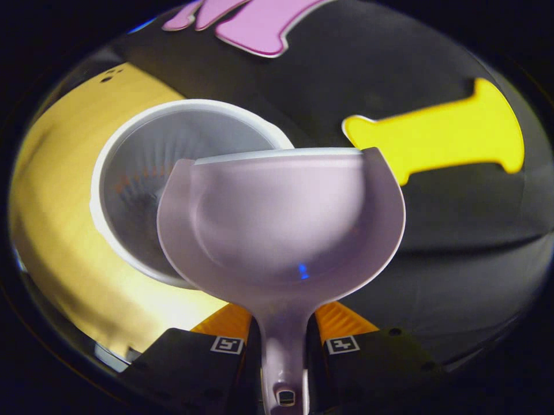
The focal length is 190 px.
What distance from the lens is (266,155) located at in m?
0.164

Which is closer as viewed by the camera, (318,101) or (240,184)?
(240,184)

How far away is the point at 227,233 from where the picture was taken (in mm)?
157

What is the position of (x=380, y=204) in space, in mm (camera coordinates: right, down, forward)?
(89, -4, 142)

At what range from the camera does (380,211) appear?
14.0cm

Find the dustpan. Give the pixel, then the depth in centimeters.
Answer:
(283, 219), 15.7 centimeters

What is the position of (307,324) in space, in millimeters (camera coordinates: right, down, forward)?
(17, 78, 87)

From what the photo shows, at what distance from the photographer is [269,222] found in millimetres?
157

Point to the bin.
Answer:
[144, 168]

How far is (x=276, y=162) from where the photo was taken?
163 mm

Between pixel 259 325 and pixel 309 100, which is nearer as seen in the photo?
pixel 259 325

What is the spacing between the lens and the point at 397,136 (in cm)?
20.5

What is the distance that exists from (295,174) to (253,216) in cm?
5.6

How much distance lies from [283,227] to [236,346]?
0.111 meters

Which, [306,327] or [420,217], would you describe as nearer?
[306,327]

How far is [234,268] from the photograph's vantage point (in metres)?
0.144

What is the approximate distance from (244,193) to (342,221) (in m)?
0.090

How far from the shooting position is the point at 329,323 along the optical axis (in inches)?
3.36

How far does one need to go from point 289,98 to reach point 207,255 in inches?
10.98
